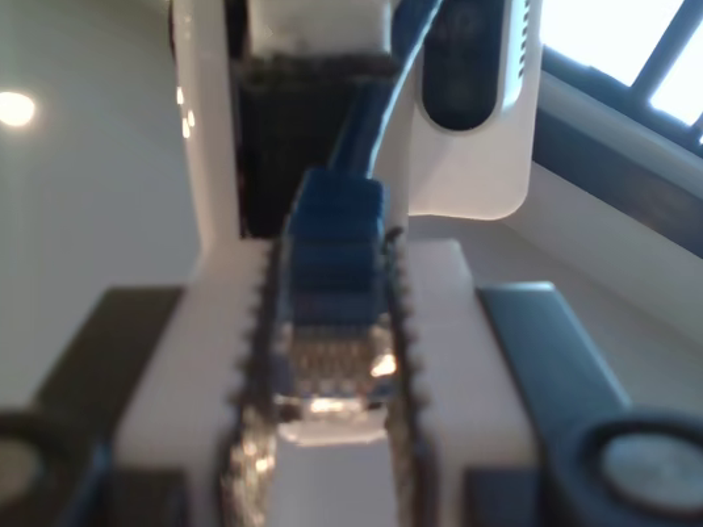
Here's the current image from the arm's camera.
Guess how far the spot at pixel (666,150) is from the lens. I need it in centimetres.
Around 206.7cm
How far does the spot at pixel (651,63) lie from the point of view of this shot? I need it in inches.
Around 81.6in
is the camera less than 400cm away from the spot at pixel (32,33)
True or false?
True
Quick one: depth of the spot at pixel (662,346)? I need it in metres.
Around 2.203m
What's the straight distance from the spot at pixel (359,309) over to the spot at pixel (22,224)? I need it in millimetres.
Around 1962mm
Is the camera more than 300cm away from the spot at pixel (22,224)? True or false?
False
